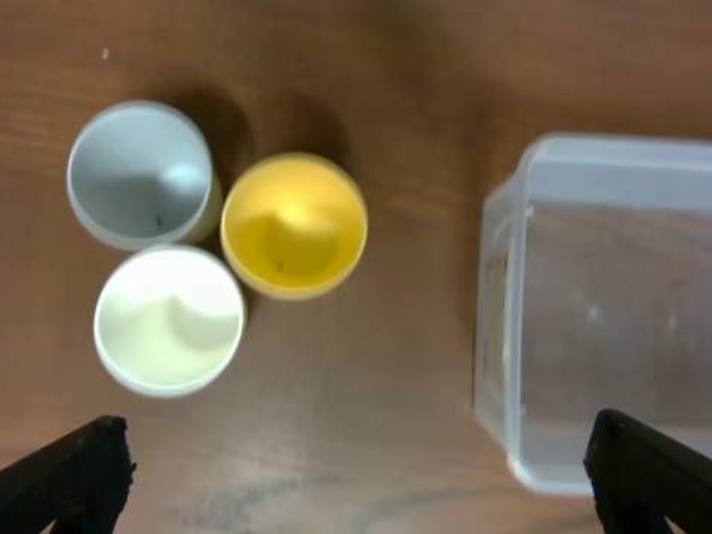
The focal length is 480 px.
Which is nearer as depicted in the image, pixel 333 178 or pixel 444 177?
pixel 333 178

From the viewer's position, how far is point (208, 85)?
350 mm

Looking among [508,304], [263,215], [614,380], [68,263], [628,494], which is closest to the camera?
[628,494]

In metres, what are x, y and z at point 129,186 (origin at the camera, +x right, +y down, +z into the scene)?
(-0.149, -0.053, 0.317)

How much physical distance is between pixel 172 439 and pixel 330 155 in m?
0.228

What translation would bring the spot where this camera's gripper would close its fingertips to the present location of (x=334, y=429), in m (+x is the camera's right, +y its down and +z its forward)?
(-0.013, 0.079, 0.243)

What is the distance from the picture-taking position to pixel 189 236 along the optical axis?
0.289m

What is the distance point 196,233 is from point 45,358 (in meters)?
0.146

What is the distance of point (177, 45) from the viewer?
0.350 m

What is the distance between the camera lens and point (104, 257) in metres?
0.335

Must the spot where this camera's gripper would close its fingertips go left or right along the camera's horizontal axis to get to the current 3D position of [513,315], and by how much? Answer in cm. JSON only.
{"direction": "right", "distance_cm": 8.6}

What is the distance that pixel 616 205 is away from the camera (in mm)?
363

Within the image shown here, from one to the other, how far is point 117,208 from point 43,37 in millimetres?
154

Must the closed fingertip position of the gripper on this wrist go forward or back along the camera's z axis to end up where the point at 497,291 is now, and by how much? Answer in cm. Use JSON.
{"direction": "forward", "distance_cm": 20.7}

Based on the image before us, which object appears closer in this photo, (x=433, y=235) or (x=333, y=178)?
(x=333, y=178)

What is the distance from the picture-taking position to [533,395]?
1.148 feet

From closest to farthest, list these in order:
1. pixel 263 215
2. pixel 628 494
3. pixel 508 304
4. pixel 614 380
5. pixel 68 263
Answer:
1. pixel 628 494
2. pixel 508 304
3. pixel 263 215
4. pixel 68 263
5. pixel 614 380

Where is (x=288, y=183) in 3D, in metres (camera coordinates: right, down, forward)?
(-0.041, -0.050, 0.291)

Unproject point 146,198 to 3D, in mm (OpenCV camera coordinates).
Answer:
(-147, -48, 338)

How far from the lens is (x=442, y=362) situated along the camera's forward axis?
34.7 centimetres

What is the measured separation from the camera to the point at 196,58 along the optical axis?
0.351 metres

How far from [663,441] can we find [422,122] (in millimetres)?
311

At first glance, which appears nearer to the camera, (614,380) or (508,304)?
(508,304)

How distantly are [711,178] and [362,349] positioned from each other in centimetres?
24.2

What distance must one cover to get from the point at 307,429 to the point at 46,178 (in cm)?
25.4

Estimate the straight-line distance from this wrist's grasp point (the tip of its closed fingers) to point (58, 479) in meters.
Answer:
0.049

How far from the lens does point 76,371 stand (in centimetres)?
32.7
